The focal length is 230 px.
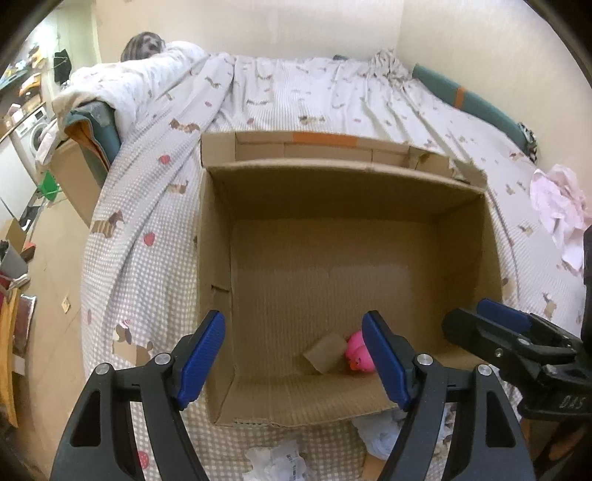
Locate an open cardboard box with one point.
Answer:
[218, 281]

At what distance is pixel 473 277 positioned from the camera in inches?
8.22

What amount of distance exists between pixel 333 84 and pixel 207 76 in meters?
0.542

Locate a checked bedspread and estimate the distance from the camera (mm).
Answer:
(296, 96), 621 mm

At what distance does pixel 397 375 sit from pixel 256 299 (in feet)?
0.606

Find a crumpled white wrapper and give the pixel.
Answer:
[278,463]

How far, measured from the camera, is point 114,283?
0.773 ft

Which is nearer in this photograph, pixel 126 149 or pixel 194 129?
pixel 126 149

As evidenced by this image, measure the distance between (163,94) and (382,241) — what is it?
26.72 inches

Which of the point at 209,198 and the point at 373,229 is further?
the point at 373,229

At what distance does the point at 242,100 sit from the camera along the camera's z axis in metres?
0.605

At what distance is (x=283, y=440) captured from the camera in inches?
6.46

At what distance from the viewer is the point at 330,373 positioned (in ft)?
0.702

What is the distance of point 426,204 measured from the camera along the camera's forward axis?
0.223 m

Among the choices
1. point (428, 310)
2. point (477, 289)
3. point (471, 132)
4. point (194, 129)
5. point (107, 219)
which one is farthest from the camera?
point (471, 132)

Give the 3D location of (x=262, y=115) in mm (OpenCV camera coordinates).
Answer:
(-84, -374, 541)

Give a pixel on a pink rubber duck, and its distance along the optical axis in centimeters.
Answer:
(358, 352), 20.4 centimeters

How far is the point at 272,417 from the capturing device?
0.430 ft

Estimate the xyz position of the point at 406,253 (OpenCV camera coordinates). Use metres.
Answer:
(0.144, 0.002, 0.266)

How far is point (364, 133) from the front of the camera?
20.19 inches

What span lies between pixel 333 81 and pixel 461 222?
989 millimetres
